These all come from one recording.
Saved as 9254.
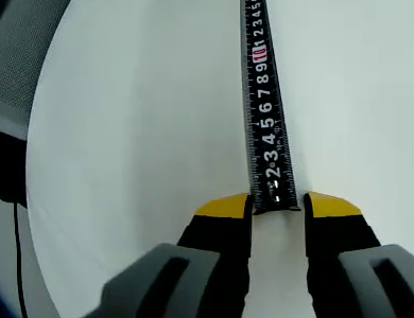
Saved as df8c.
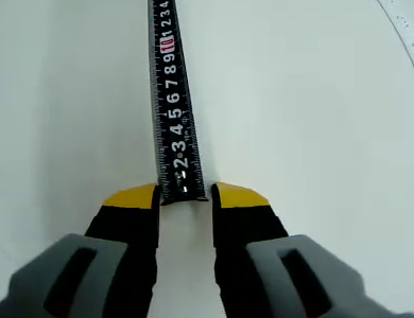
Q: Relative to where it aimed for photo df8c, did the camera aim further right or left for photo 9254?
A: left
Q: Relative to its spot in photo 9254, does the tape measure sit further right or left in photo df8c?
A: left
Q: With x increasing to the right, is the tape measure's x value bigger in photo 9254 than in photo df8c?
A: yes
